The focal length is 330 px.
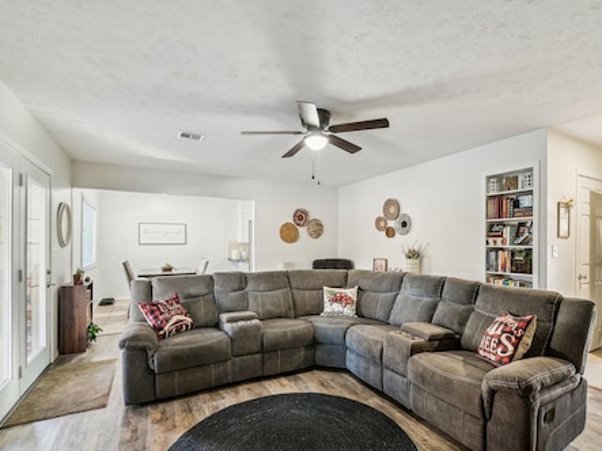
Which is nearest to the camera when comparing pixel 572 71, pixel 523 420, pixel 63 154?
pixel 523 420

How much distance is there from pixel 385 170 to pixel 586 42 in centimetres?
346

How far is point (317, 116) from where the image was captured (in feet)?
8.68

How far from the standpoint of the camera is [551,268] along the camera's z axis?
3.26 metres

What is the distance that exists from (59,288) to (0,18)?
326 centimetres

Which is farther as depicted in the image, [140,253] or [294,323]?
[140,253]

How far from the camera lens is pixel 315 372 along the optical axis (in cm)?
346

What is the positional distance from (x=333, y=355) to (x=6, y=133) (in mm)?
3424

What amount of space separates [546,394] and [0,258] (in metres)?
3.93

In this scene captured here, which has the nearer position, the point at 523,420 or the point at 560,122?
the point at 523,420

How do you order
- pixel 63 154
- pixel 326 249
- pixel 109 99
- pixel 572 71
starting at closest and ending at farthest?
pixel 572 71 → pixel 109 99 → pixel 63 154 → pixel 326 249

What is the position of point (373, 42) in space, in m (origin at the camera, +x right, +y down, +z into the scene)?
(0.45, -1.11, 2.02)

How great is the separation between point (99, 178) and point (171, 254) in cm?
390

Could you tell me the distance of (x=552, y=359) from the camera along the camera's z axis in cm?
200

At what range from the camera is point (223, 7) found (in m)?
1.80

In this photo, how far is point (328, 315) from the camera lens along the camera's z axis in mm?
3879

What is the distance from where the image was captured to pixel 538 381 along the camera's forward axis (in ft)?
5.71

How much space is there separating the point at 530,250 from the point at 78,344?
5570 mm

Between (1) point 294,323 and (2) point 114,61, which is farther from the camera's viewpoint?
(1) point 294,323

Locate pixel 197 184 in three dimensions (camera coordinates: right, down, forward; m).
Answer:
(-1.72, -0.68, 5.78)

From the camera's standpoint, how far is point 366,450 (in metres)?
2.08

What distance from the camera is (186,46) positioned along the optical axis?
7.14ft

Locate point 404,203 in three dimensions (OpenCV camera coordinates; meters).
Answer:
(1.68, -0.34, 5.14)
